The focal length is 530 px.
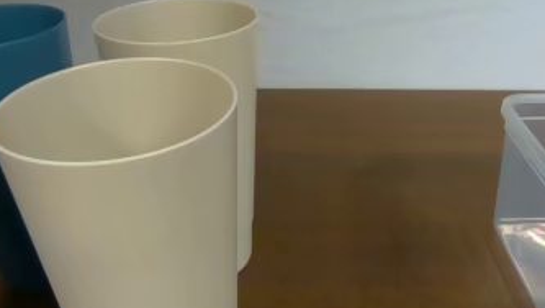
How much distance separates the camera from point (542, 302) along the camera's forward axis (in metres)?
0.317

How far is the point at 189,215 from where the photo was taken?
18.2 cm

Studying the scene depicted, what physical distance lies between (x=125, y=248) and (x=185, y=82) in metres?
0.084

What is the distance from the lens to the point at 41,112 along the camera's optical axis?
0.713ft

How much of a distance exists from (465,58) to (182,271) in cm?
51.1

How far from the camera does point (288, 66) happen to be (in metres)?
0.627

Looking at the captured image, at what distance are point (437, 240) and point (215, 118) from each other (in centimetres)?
23.3

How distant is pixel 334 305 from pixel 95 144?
17.8cm

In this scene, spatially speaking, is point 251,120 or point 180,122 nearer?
point 180,122

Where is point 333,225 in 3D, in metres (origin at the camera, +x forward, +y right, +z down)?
(0.403, 0.046, 0.054)

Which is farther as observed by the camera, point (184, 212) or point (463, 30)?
point (463, 30)

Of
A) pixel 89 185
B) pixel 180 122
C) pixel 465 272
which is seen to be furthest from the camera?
pixel 465 272

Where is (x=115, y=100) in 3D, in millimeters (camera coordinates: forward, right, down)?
(240, -71, -24)

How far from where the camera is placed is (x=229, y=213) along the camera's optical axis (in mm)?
204

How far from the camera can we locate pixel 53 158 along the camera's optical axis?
0.743 feet

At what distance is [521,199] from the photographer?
34.2 cm

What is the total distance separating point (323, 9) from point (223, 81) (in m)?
0.407

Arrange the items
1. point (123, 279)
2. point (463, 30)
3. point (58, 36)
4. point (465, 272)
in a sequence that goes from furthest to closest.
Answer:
point (463, 30) → point (465, 272) → point (58, 36) → point (123, 279)

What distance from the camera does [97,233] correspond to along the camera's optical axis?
17.3cm

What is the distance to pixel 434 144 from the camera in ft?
1.656

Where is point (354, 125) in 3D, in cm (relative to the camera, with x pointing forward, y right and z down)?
(54.3, 8.4, -2.9)

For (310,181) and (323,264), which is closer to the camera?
(323,264)

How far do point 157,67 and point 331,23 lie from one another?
39.6cm
